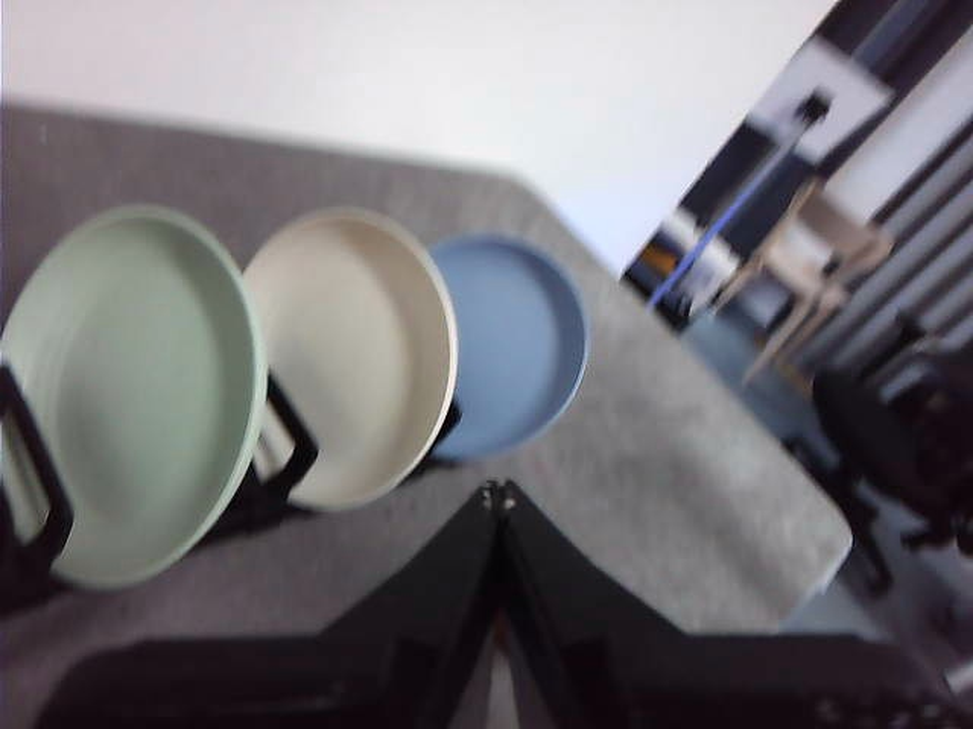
Input: distance left right from fingers to the green plate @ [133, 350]? Round it. Reply in plain English.
Output: It comes to 21 centimetres left.
Input: The green plate — depth? Round it. Reply in plain English.
Output: It's about 40 centimetres away.
